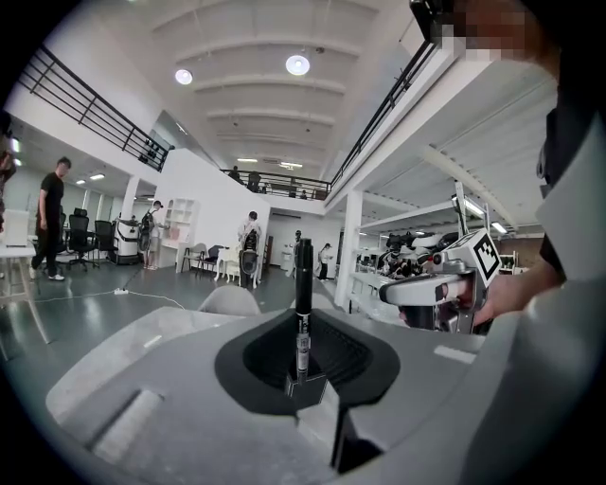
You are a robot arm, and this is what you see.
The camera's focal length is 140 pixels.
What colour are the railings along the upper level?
Black
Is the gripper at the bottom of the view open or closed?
Closed, holding a pen-like object
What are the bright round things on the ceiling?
Ceiling lights
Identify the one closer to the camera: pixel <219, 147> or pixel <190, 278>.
pixel <190, 278>
